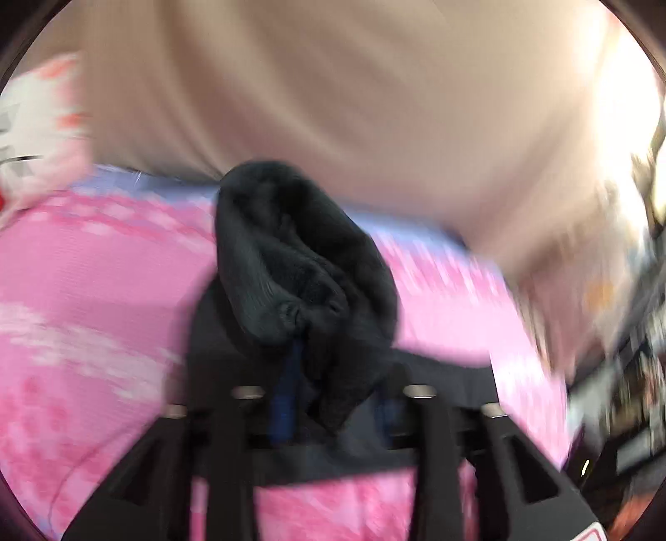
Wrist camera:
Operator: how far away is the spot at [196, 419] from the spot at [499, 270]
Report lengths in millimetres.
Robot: approx. 840 mm
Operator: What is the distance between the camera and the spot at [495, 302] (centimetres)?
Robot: approx. 61.1 cm
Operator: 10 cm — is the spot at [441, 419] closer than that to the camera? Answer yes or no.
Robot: yes
